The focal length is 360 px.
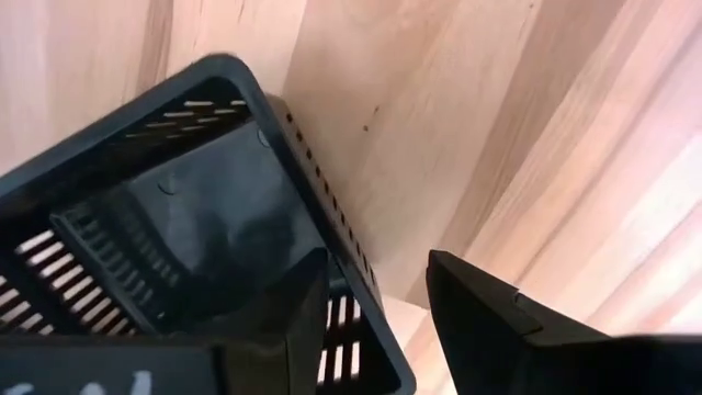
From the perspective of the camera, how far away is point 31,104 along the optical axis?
14.3 cm

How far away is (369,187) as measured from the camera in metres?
0.143

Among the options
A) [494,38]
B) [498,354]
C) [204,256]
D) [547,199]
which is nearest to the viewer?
[498,354]

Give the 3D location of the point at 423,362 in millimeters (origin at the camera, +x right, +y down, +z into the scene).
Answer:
(40, 85, 183)

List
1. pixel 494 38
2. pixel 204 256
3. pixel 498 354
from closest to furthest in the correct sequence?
pixel 498 354 < pixel 494 38 < pixel 204 256

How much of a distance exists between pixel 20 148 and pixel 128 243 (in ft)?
0.193

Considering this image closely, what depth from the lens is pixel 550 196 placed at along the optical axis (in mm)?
138

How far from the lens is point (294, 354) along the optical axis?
0.060 m

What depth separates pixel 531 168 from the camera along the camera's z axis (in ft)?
0.439

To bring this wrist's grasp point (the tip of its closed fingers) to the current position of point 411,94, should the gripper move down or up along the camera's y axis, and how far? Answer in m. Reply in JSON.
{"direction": "up", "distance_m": 0.056}

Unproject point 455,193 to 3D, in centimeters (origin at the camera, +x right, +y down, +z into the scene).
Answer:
(4.3, -0.2, 14.1)

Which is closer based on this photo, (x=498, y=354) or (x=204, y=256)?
(x=498, y=354)

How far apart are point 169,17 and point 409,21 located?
0.084 m

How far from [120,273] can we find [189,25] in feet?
0.398

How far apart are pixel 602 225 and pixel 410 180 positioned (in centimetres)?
8.0

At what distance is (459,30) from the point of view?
0.117 meters

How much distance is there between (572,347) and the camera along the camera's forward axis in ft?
0.157

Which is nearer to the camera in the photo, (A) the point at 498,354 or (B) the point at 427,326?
(A) the point at 498,354

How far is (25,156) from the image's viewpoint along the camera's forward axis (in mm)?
153

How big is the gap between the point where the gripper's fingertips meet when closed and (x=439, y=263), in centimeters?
2.1

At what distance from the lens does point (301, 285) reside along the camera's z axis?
0.077 m

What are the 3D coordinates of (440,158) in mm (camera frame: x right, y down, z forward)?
(35, -15, 135)

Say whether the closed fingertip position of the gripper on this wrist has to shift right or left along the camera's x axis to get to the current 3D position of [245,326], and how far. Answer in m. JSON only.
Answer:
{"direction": "left", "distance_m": 0.028}

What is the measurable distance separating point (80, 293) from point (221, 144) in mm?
97

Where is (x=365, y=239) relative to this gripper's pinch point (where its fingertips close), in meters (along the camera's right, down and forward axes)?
(-0.003, -0.001, 0.045)

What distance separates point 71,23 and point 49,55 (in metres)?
0.017
